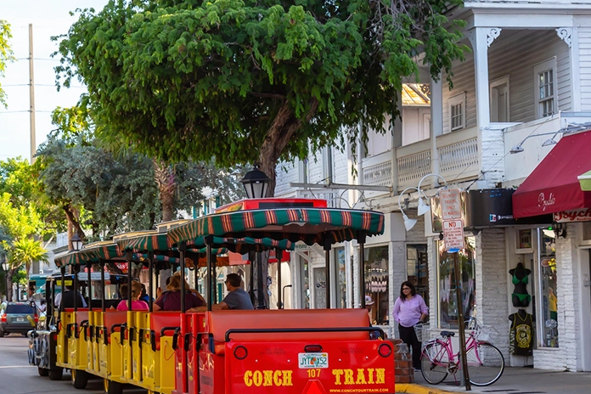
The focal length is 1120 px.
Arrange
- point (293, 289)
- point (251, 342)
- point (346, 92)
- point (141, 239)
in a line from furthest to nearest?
point (293, 289), point (346, 92), point (141, 239), point (251, 342)

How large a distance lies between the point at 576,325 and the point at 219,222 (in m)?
10.6

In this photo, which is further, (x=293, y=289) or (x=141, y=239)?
(x=293, y=289)

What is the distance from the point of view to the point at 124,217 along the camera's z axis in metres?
38.8

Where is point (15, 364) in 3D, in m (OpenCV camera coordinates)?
(-7.34, 4.40, 29.47)

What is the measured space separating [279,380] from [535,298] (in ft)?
39.9

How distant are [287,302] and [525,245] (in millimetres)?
15279

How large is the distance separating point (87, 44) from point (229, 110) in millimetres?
3097

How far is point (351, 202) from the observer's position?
3060 centimetres

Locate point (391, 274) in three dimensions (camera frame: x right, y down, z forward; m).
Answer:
(2.44, 1.97, 28.24)

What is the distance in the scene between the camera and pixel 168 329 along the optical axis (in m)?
14.0

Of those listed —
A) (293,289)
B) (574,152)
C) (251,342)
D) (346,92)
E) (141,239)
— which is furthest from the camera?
(293,289)

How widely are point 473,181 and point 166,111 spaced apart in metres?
6.37

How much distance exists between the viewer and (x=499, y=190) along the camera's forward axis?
839 inches

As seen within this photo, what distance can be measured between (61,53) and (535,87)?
10.1 meters

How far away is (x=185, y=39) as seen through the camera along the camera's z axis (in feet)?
65.6

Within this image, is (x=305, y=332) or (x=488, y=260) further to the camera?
(x=488, y=260)

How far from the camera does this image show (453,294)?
2527 centimetres

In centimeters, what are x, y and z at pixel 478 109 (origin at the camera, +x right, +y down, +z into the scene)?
(375, -180, 2285)

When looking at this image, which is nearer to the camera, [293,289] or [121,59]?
[121,59]

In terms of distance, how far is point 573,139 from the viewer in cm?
2009

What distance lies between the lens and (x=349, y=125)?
81.2 feet

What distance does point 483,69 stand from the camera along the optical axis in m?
22.8
